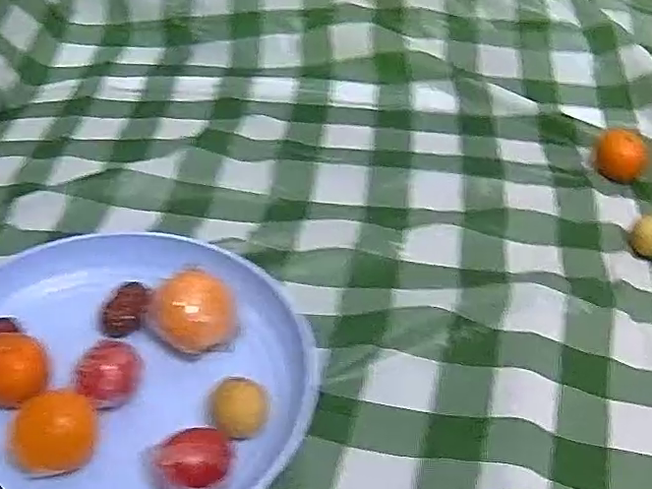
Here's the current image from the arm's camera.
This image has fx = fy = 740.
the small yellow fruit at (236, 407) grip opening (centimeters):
2.5
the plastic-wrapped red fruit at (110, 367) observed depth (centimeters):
32.7
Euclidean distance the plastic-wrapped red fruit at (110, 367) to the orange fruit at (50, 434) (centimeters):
4.5
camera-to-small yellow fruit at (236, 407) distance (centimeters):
31.3
